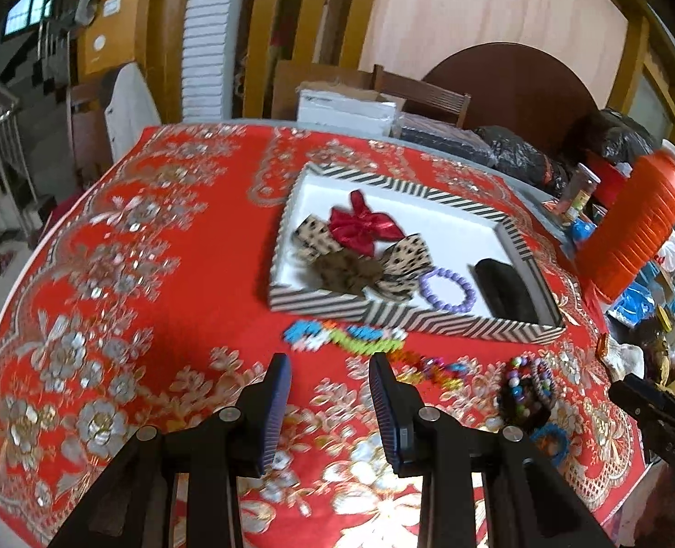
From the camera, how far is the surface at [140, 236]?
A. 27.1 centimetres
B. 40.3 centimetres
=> A
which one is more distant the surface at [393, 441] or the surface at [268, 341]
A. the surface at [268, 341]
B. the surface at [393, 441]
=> A
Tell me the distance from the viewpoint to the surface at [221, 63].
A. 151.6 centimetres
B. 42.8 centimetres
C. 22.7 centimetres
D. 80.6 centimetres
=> D
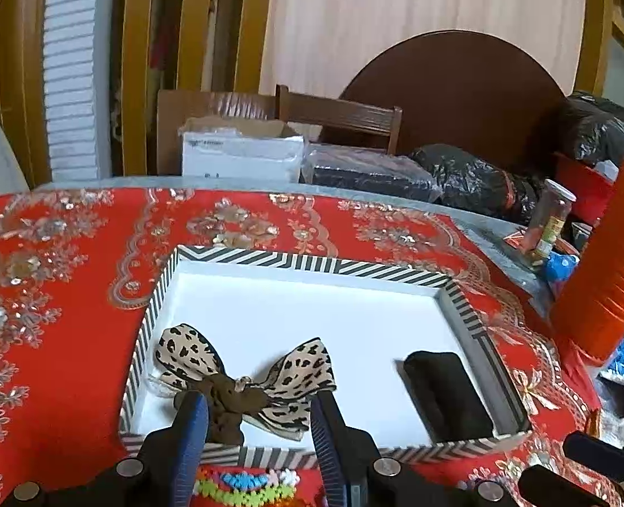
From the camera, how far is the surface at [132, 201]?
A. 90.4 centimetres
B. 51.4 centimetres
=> B
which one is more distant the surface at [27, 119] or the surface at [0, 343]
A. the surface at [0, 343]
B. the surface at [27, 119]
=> B
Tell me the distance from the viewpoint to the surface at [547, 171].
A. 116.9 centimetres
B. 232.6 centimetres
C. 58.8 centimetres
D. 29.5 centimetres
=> A
